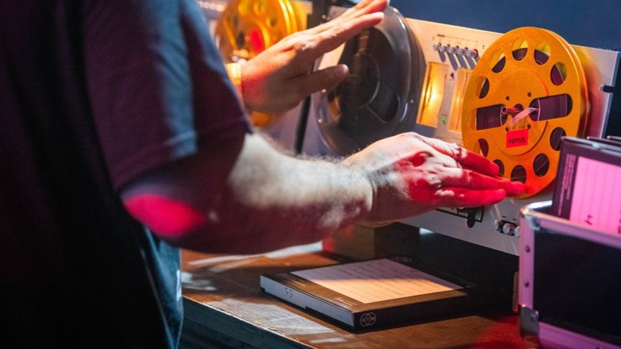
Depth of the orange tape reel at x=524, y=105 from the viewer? 1.33 m
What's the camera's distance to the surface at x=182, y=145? 1.00 m
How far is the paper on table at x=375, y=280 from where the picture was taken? 1.40 m
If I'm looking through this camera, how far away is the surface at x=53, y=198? 1.08 m
